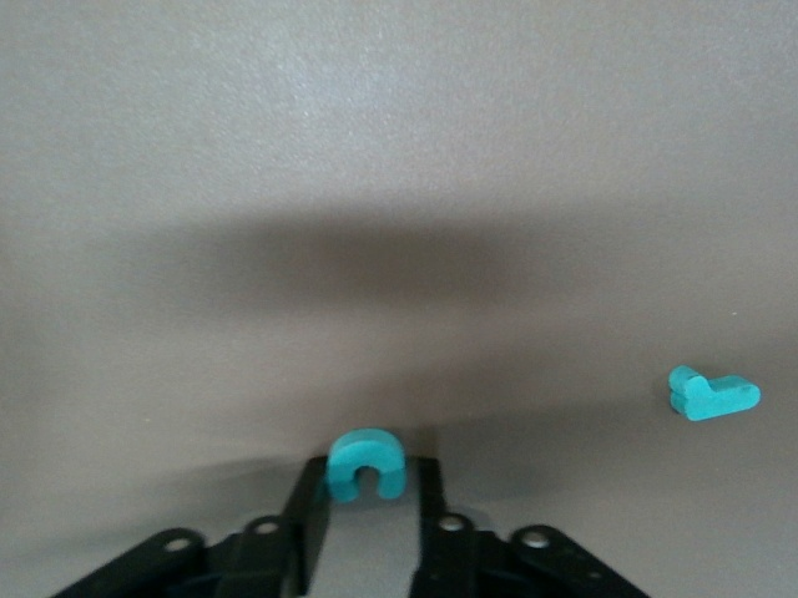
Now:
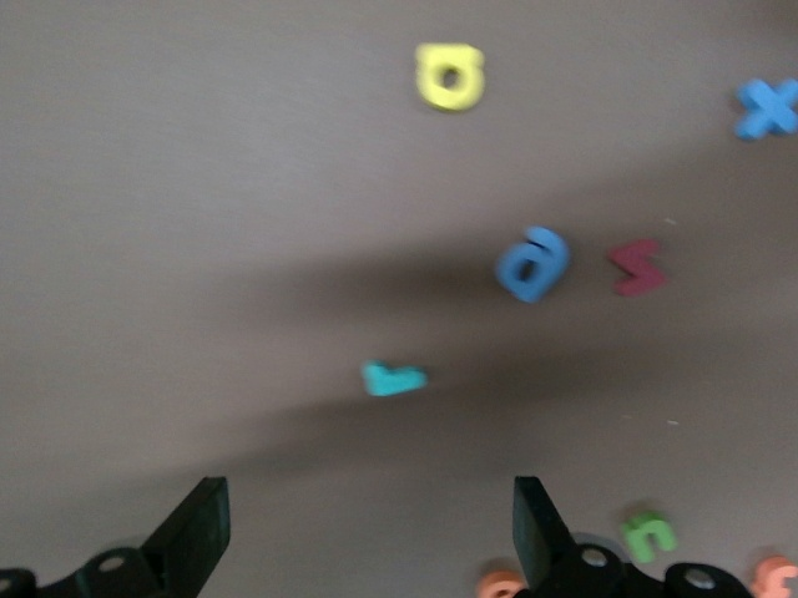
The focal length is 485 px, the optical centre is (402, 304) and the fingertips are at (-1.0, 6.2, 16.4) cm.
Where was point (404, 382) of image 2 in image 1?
[730, 401]
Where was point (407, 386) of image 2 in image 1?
[732, 407]
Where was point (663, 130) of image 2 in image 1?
out of view
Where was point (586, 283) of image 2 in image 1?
out of view
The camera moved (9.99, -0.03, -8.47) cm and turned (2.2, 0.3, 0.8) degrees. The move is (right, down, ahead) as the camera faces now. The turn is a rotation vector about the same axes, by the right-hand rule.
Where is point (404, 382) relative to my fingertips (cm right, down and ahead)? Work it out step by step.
In image 1: (730, 401)
Lens distortion: small
Corrected for the turn = (730, 401) rotated by (-2.2, -0.3, -0.8) degrees = (730, 416)
Disparity in x = 730 - 404 = 326 px
Pixels from centre = 730 - 402 = 328 px
Depth = (focal length * move right - pixels from centre * move ahead) / disparity = (485 * 9.99 - 328 * (-8.47)) / 326 = (4845.15 - (-2778.16)) / 326 = 7623.31 / 326 = 23.4 cm
Right of the camera = (x - centre x) * depth / focal length = (404 - 402) * 23.4 / 485 = 0.1 cm
Down from the camera = (y - centre y) * depth / focal length = (382 - 304) * 23.4 / 485 = 3.8 cm
From the fingertips = (right, down, depth) - fingertips = (0.1, 3.8, 23.4) - (-1.0, 6.2, 16.4) = (1.1, -2.4, 7.0) cm
Is that point where the fingertips would close? no
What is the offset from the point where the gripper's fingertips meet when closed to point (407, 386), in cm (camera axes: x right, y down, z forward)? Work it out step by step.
In image 1: (732, 407)
Lens distortion: small
Corrected for the turn = (732, 407) rotated by (-2.2, -0.3, -0.8) degrees = (733, 422)
Disparity in x = 733 - 407 = 326 px
Pixels from centre = 733 - 402 = 331 px
Depth = (focal length * move right - pixels from centre * move ahead) / disparity = (485 * 9.99 - 331 * (-8.47)) / 326 = (4845.15 - (-2803.57)) / 326 = 7648.72 / 326 = 23.5 cm
Right of the camera = (x - centre x) * depth / focal length = (407 - 402) * 23.5 / 485 = 0.2 cm
Down from the camera = (y - centre y) * depth / focal length = (386 - 304) * 23.5 / 485 = 4.0 cm
From the fingertips = (right, down, depth) - fingertips = (0.2, 4.0, 23.5) - (-1.0, 6.2, 16.4) = (1.2, -2.2, 7.1) cm
Is that point where the fingertips would close? no
